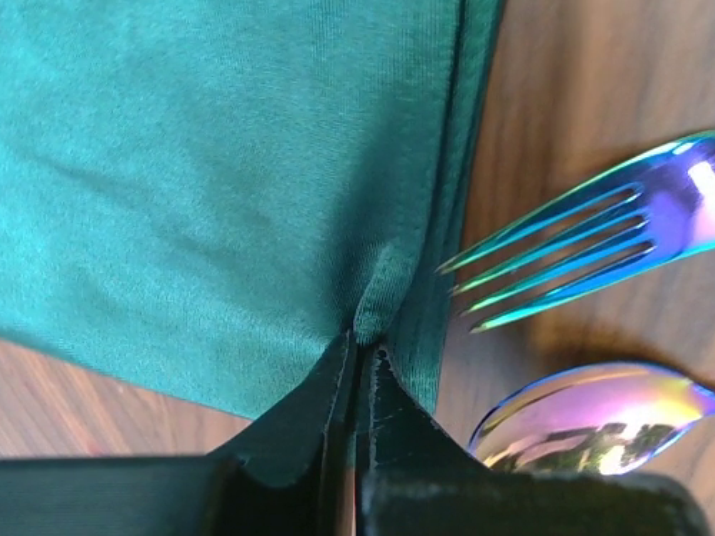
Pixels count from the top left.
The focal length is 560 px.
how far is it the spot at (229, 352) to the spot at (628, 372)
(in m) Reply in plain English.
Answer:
Roughly 0.111 m in a straight line.
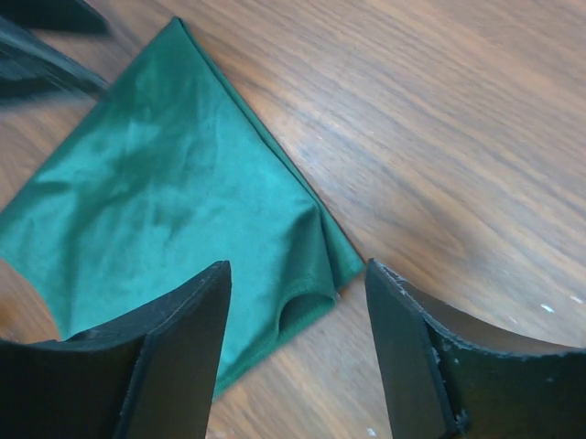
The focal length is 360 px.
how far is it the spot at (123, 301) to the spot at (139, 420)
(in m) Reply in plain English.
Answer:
Roughly 0.246 m in a straight line.
